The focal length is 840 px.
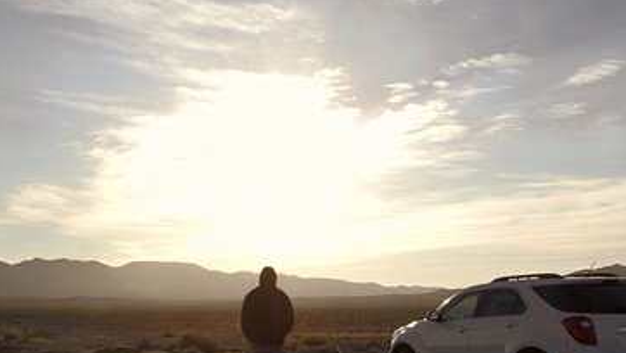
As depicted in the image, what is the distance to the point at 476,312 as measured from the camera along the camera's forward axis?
13.8 m

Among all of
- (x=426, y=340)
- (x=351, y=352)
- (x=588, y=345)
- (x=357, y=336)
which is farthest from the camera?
(x=357, y=336)

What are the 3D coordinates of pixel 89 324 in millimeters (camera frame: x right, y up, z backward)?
(-19326, -12800, -71114)

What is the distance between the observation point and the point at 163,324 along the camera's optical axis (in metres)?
71.4

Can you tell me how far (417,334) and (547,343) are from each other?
10.4 ft

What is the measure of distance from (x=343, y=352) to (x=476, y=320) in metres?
15.9

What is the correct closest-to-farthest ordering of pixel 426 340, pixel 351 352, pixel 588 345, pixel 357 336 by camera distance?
pixel 588 345
pixel 426 340
pixel 351 352
pixel 357 336

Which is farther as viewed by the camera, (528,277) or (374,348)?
(374,348)

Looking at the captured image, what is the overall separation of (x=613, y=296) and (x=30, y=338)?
39.2 metres

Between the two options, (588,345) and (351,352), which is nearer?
(588,345)

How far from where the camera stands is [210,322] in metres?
73.9

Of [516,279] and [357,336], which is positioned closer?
[516,279]

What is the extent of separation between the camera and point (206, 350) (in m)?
31.7

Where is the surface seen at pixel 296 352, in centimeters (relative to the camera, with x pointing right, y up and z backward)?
(-61, -628, -3007)

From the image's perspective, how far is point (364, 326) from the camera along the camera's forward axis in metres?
64.7

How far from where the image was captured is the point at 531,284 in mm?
12871

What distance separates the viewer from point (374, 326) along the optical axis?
64.0 meters

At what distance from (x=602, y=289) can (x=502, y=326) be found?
1.56 metres

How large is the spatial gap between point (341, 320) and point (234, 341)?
38.4 meters

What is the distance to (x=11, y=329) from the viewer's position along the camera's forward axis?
2237 inches

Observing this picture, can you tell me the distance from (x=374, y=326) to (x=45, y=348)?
32268mm

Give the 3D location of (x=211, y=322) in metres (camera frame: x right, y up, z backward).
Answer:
(-8.99, -12.97, -73.88)

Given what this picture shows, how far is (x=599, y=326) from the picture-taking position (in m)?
11.9
